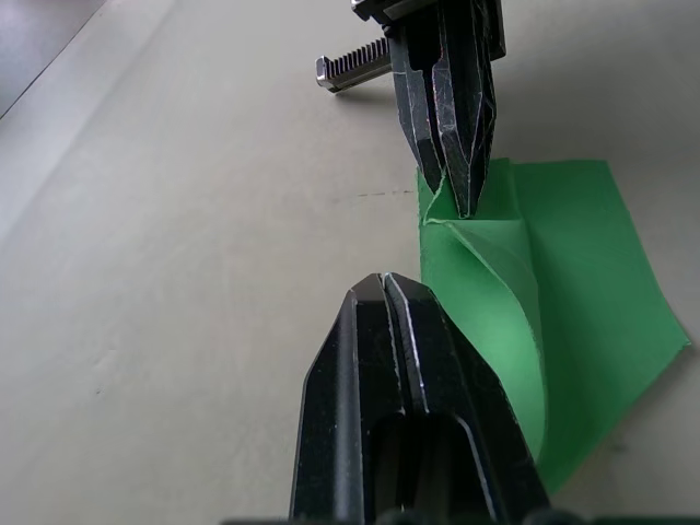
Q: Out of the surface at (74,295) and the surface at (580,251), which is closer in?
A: surface at (580,251)
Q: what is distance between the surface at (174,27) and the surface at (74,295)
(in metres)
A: 0.186
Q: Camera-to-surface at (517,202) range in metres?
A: 0.154
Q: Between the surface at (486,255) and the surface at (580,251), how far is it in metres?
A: 0.048
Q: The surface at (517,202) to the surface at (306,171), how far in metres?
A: 0.083
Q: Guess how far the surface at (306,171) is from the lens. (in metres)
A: 0.179
